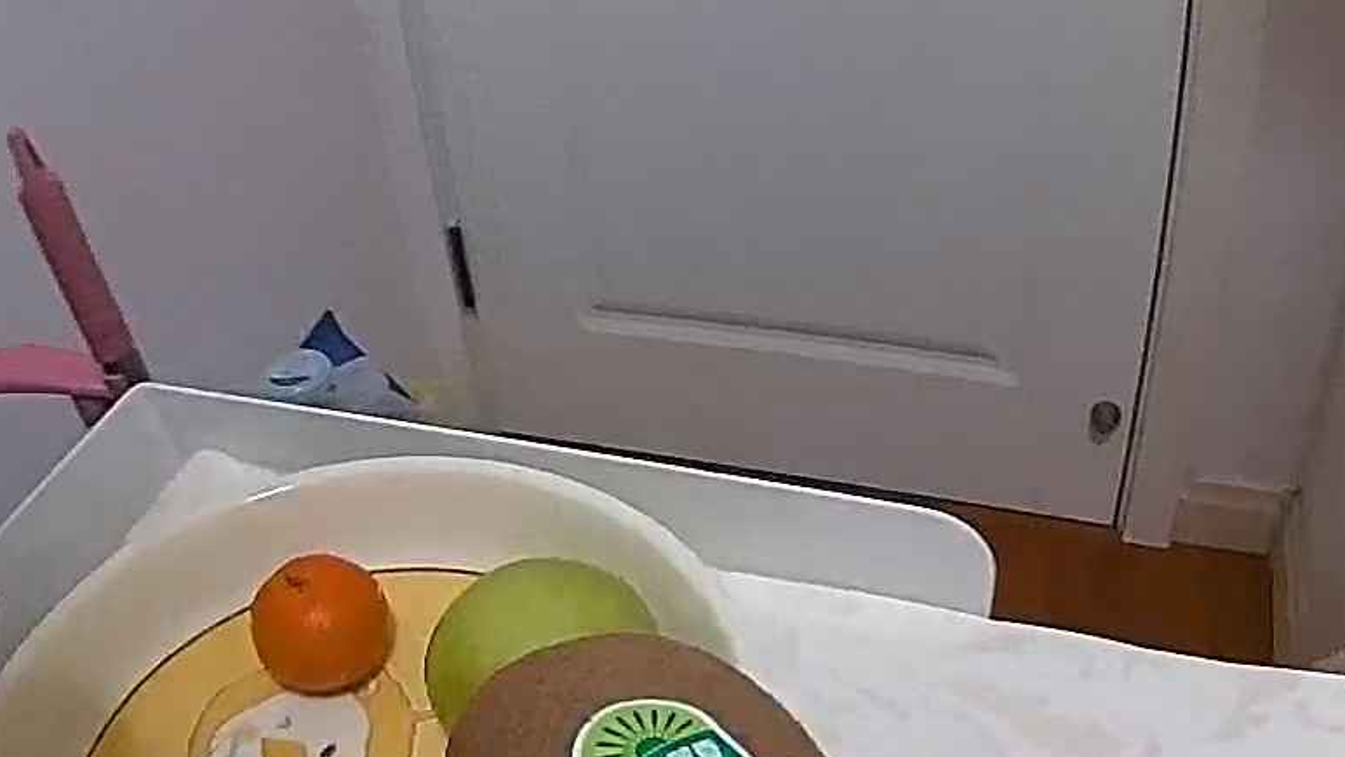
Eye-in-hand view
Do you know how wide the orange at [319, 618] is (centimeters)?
3.8 centimeters
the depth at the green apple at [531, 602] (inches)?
11.3 inches
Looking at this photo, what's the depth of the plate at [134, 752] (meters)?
0.322 meters
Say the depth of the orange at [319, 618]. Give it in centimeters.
32.2 centimeters
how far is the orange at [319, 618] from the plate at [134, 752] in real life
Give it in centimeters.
6.5 centimeters
